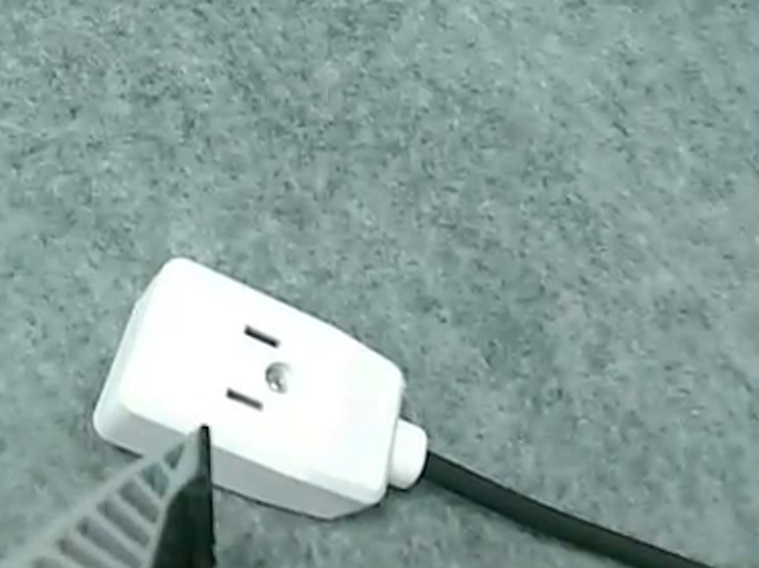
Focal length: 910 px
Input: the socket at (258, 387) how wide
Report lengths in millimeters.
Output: 33 millimeters
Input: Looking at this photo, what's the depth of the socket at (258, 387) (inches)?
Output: 6.1 inches
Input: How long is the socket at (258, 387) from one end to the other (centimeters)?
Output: 5.7 centimeters
